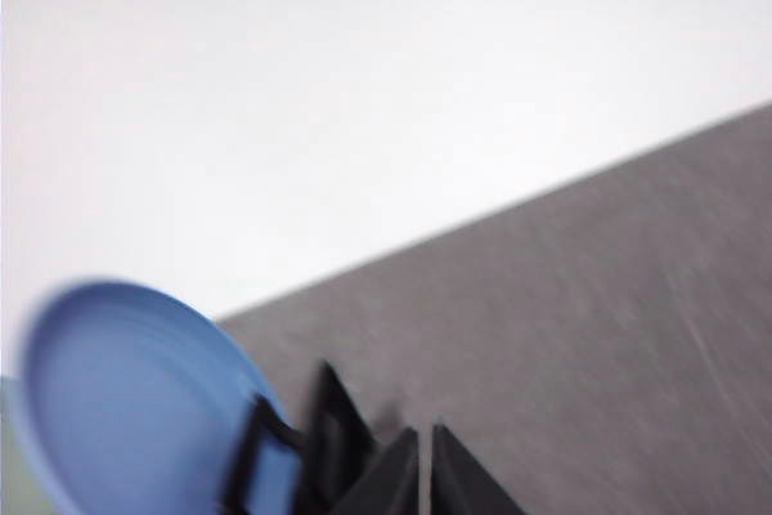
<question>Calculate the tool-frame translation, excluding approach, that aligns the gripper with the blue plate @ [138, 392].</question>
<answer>17.7 centimetres to the left and 10.8 centimetres down</answer>
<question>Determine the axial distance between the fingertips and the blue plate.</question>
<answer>~21.5 centimetres</answer>
